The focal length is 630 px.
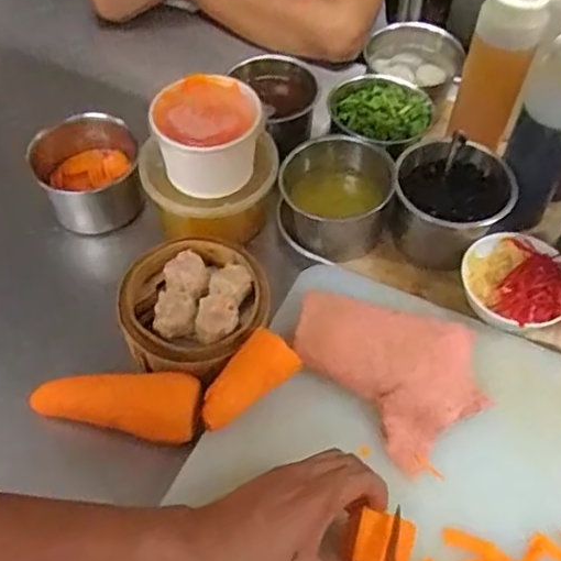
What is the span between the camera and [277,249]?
2.363ft

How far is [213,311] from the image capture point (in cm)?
60.0

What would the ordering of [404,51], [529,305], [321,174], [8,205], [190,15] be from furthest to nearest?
[8,205] > [190,15] > [404,51] > [321,174] > [529,305]

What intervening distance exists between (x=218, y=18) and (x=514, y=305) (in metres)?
0.626

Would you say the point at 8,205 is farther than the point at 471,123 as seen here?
Yes

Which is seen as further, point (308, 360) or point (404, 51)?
point (404, 51)

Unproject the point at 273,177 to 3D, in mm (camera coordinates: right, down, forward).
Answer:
(-8, -112, 687)

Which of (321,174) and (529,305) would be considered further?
(321,174)

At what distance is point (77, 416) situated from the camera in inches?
22.69

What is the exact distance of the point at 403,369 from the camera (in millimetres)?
577

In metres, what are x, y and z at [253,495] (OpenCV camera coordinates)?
(-0.019, 0.152, 0.453)

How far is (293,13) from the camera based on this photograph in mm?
968

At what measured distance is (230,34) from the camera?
986 millimetres

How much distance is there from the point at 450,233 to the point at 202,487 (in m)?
0.348

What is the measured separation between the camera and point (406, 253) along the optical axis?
699 millimetres

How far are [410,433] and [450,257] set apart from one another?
0.204 m

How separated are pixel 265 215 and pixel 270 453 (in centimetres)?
28.2

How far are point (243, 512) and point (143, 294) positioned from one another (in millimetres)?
271

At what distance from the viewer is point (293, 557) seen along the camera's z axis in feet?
1.424

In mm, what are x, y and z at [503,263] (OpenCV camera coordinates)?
(234, -18, 675)

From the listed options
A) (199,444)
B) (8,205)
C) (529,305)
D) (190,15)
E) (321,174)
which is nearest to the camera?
(199,444)

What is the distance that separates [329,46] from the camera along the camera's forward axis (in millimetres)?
1020

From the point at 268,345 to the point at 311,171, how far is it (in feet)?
0.798
